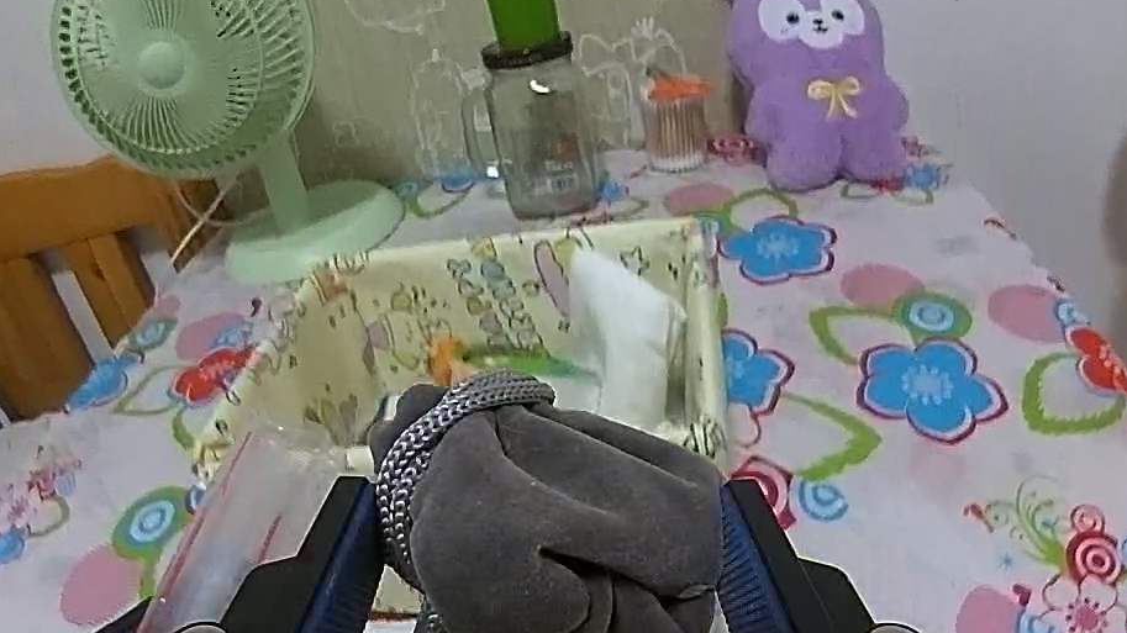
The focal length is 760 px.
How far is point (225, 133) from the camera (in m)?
0.515
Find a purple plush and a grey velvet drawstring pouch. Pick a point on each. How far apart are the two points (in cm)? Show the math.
Purple plush: at (830, 112), depth ≈ 54.7 cm
Grey velvet drawstring pouch: at (562, 536), depth ≈ 9.4 cm
Offset in the image plane ≈ 28.1 cm
Depth offset = 54.7 - 9.4 = 45.3 cm
Distance = √(offset in the image plane² + depth offset²) = √(28.1² + 45.3²) = 53.3 cm
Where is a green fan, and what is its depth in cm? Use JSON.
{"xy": [178, 17], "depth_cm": 45.4}
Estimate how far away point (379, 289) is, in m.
0.386
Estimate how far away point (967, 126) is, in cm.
68.2
